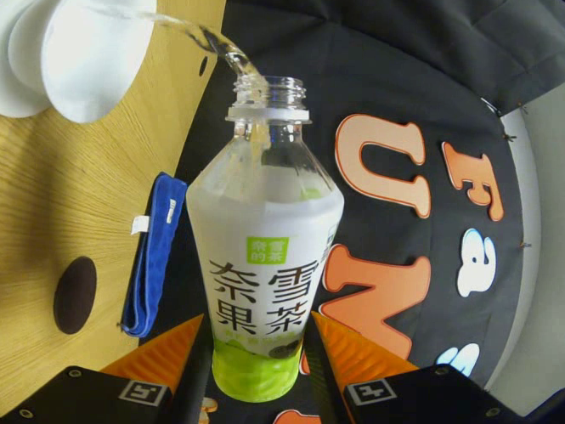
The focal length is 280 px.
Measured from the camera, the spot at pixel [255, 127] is 84 millimeters away.
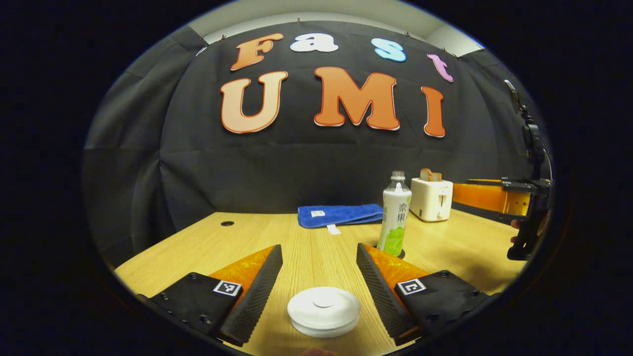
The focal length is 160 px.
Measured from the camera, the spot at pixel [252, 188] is 635 millimeters away.
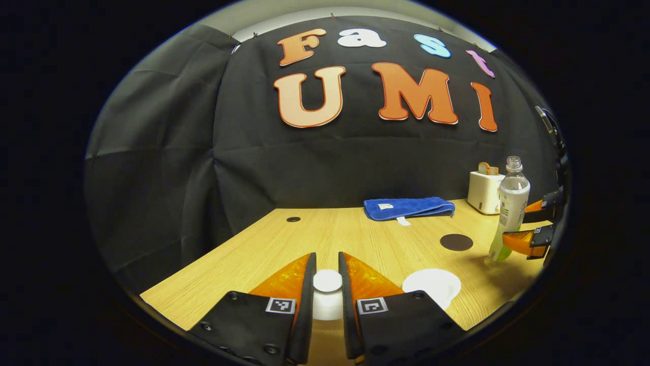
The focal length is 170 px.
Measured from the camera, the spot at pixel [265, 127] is 641 millimeters away.
